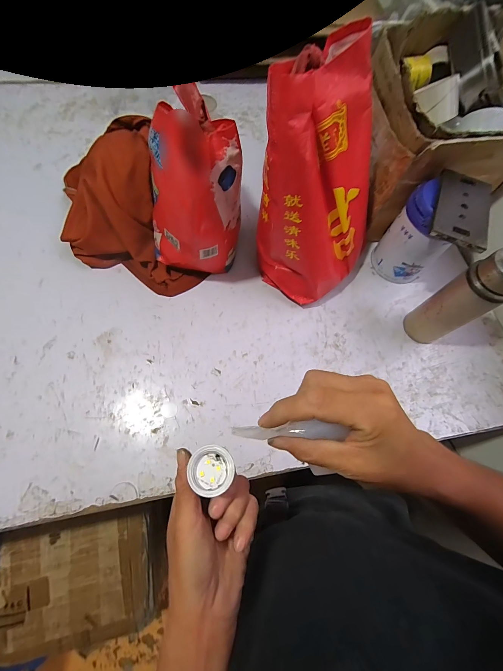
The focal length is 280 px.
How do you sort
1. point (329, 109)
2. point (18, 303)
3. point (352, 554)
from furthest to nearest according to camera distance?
1. point (18, 303)
2. point (329, 109)
3. point (352, 554)

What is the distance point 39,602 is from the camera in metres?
0.581

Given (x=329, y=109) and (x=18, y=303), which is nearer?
(x=329, y=109)

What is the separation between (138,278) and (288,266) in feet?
1.143

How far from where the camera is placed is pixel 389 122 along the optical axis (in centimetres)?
55.9

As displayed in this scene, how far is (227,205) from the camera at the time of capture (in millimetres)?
509

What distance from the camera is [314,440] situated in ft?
0.608

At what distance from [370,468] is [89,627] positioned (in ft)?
2.570

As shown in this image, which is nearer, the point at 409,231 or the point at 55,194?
the point at 409,231

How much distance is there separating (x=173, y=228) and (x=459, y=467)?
1.761 feet

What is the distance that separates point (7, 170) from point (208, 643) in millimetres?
1068

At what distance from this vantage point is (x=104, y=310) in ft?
1.999

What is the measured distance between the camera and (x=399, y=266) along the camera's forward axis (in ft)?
2.090

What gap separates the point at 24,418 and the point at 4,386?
0.268ft

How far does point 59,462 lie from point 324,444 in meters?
0.518

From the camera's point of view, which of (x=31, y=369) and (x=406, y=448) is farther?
(x=31, y=369)

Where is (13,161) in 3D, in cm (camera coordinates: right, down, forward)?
(-65.5, -48.0, 75.7)

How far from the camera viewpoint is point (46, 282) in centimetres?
63.3

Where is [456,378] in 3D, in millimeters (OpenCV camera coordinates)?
(442, 92, 597)

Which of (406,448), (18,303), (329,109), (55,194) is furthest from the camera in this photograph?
(55,194)

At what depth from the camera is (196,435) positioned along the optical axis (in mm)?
524

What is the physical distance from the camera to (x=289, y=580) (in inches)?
9.52

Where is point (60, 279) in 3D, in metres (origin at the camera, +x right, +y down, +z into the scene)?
(-0.440, -0.130, 0.637)
